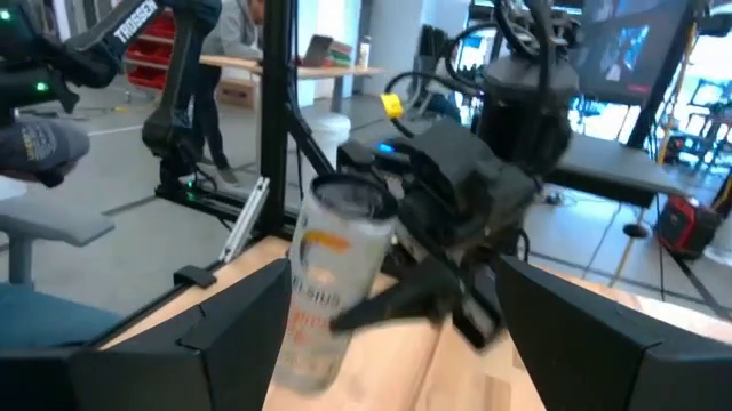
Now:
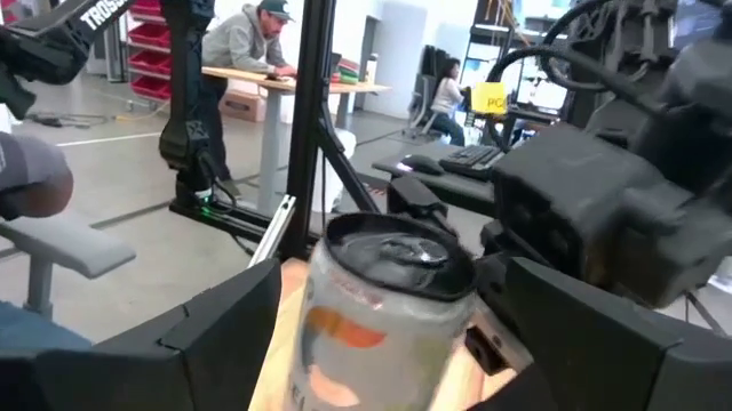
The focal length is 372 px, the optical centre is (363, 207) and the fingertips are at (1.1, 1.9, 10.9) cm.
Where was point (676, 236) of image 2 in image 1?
[495, 185]
